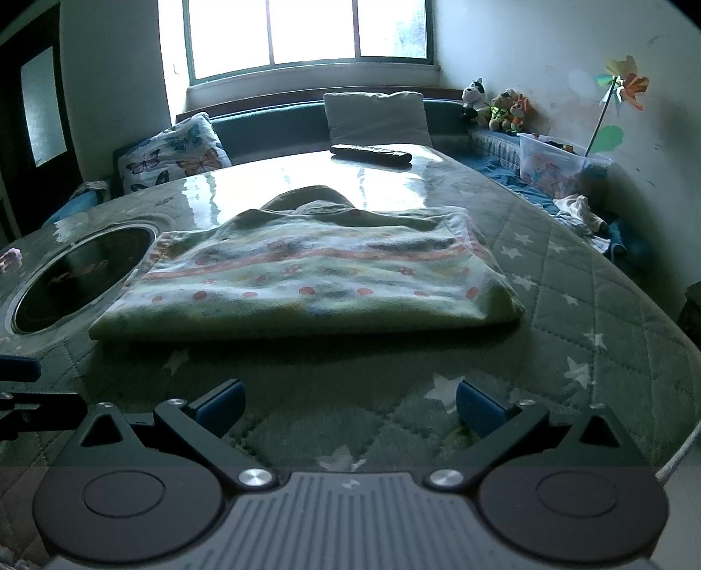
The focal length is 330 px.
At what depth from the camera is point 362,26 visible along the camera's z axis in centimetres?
196.6

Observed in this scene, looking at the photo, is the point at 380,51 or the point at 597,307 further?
the point at 380,51

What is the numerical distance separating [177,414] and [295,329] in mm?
105

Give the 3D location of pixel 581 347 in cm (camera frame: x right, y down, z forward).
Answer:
(15.0, 2.8, 17.2)

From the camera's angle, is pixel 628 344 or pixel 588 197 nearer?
pixel 628 344

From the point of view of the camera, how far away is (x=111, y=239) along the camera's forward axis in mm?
377

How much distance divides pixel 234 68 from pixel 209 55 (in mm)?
261

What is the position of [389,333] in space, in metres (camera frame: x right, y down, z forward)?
(0.023, 0.017, 0.193)

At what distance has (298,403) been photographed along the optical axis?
0.16m

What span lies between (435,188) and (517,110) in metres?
1.64

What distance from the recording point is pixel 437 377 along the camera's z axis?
16.4 centimetres

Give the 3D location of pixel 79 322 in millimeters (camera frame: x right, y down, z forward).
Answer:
(-246, 17, 218)

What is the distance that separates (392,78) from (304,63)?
0.74 meters

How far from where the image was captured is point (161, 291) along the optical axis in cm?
20.1

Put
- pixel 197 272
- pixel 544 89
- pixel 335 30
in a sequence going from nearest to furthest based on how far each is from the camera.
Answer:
pixel 197 272 < pixel 544 89 < pixel 335 30

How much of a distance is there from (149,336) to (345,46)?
285.9cm

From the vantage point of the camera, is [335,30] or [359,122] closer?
[359,122]

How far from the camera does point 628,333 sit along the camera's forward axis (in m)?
0.18

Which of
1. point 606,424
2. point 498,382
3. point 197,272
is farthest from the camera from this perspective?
point 197,272

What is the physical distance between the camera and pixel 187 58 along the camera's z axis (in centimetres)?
180.4

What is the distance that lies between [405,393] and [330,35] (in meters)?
2.90

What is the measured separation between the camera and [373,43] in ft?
6.84

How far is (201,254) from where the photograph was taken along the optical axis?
248mm
